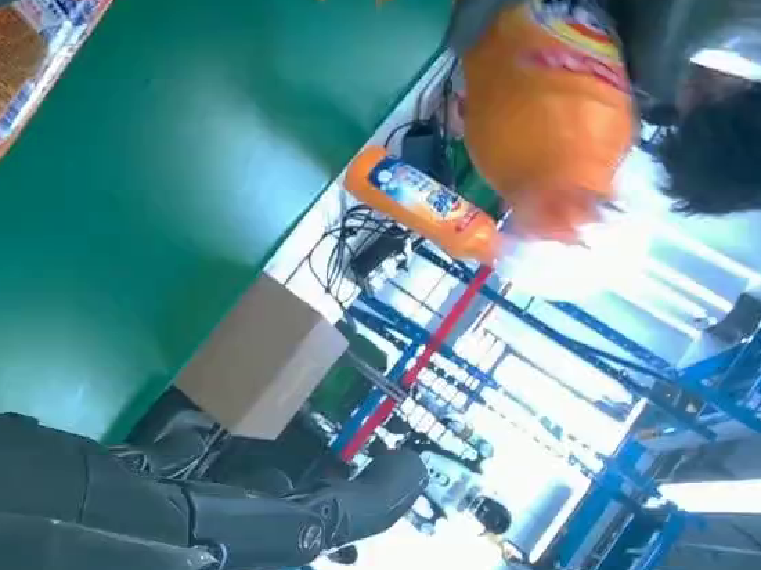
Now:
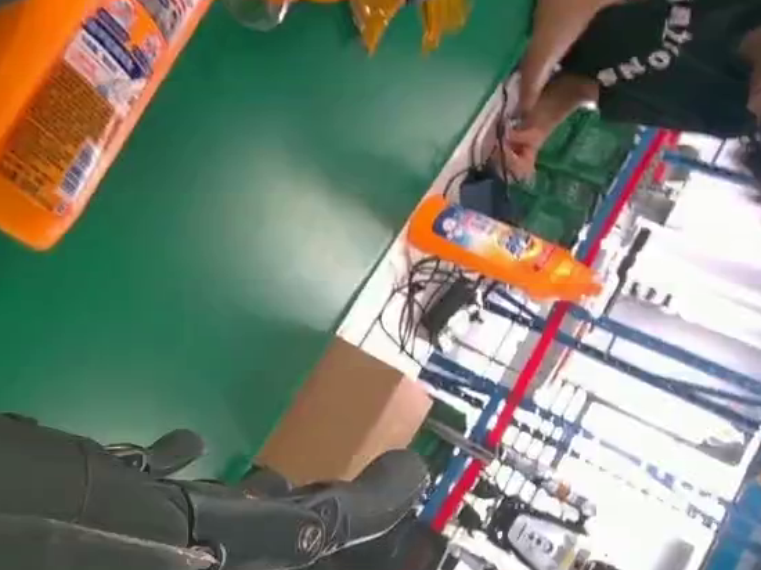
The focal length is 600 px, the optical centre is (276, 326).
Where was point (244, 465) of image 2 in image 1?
[160, 387]
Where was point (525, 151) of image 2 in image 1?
[465, 113]
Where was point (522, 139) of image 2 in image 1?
[464, 100]
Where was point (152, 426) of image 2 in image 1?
[72, 344]
